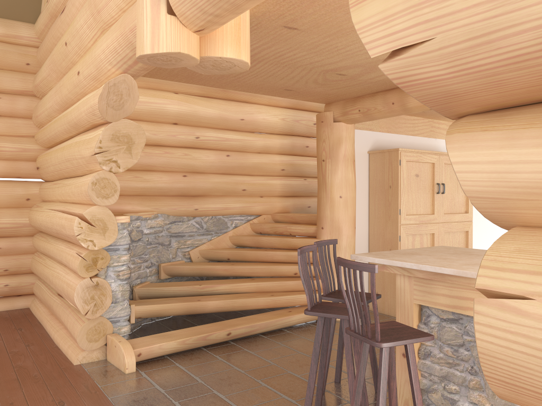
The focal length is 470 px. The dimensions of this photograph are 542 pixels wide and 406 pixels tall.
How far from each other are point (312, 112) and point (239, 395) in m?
5.23

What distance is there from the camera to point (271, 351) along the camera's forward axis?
17.0 ft

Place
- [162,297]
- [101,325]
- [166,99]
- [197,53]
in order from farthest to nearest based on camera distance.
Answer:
[166,99] → [162,297] → [101,325] → [197,53]

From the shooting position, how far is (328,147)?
658 centimetres

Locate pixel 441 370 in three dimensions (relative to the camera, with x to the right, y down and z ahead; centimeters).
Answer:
(118, 116, 325)

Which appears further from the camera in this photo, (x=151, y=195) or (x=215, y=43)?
(x=151, y=195)

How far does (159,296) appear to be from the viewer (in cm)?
601

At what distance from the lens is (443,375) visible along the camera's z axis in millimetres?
3227

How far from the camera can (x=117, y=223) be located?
5.02 m

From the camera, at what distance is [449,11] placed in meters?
1.17

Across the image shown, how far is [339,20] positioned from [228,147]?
3848 millimetres

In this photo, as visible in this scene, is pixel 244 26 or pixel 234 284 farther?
pixel 234 284

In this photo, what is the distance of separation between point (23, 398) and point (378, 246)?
15.9ft

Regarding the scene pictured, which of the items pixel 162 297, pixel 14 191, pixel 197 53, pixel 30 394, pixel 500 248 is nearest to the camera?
pixel 500 248

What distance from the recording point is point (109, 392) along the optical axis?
4.10 metres

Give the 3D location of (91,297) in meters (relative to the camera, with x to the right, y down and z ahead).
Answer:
(-1.83, 0.97, 4.78)

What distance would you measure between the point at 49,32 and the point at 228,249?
383 centimetres

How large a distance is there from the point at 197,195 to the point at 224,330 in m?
2.30

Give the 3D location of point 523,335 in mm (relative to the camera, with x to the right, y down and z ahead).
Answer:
(559, 294, 1040)

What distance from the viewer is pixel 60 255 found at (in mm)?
5518

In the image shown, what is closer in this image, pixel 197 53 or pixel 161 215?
pixel 197 53

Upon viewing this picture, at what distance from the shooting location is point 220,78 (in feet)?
17.2

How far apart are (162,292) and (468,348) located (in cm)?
394
